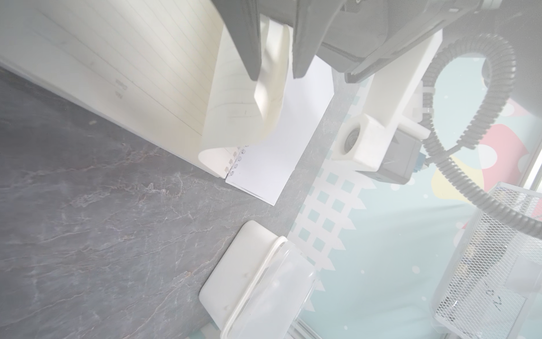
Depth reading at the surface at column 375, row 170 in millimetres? About 121 millimeters
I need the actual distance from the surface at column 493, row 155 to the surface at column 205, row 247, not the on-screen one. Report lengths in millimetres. About 643 millimeters
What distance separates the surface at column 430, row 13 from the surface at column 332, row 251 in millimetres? About 540 millimeters
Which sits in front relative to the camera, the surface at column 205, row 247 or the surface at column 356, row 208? The surface at column 205, row 247
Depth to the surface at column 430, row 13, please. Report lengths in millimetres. About 91 millimeters
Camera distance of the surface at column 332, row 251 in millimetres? About 540 millimeters
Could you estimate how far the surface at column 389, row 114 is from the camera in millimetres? About 118 millimeters
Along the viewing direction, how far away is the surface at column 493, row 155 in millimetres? About 434 millimeters
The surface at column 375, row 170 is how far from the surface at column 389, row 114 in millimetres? About 33 millimeters
